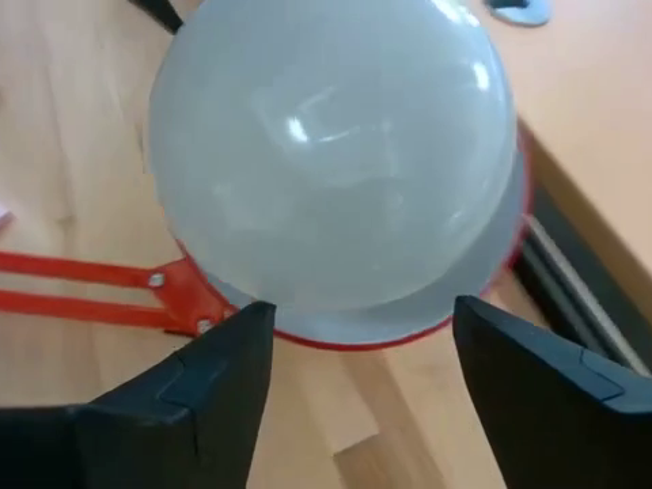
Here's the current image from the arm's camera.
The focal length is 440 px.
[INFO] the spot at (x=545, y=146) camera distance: 13.4 inches
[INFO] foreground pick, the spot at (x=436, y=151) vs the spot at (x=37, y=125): The spot at (x=436, y=151)
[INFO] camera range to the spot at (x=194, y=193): 4.4 inches
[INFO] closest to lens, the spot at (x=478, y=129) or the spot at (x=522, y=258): The spot at (x=478, y=129)
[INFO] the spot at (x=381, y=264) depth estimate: 4.2 inches
